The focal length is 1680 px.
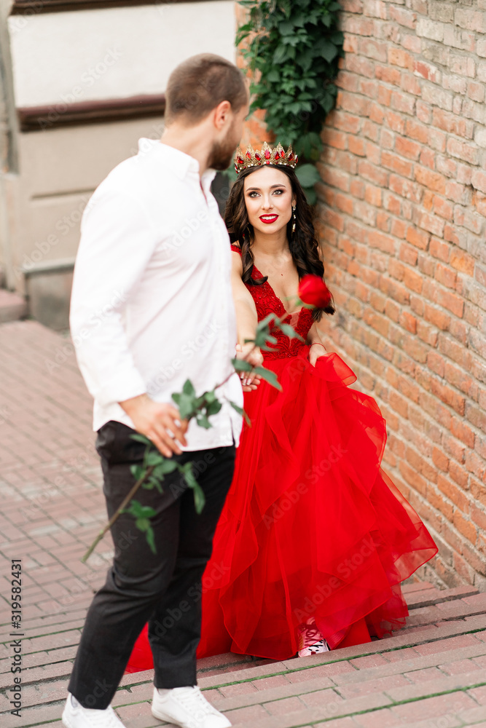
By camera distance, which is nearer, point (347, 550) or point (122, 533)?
point (122, 533)

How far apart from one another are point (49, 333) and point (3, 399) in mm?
2491

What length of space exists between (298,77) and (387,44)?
1.16 meters

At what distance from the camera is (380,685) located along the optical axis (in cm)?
487

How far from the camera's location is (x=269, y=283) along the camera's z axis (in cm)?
648

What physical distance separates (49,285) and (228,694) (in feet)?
34.0

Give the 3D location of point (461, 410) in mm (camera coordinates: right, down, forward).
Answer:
(894, 189, 6862)

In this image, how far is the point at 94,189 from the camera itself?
15.5 meters

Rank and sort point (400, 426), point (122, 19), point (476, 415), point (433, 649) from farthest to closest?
1. point (122, 19)
2. point (400, 426)
3. point (476, 415)
4. point (433, 649)

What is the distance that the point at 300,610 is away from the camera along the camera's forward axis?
600cm

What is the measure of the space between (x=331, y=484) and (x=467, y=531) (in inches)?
43.4

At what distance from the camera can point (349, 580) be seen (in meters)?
5.89

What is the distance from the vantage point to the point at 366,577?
5908 millimetres

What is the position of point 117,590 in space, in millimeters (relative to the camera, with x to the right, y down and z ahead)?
(-302, 547, 4042)

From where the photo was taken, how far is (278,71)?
29.5ft

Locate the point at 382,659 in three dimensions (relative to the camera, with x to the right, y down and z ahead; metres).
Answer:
(0.46, 0.97, 5.53)

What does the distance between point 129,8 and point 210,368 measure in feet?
37.1

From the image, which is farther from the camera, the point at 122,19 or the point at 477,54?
the point at 122,19

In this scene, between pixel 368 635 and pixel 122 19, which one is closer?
pixel 368 635

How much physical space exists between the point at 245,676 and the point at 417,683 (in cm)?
77

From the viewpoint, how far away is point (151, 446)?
386 cm

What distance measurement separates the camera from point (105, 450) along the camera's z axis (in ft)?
13.0

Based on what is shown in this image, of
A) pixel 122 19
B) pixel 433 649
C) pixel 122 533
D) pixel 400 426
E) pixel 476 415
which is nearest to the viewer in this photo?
pixel 122 533
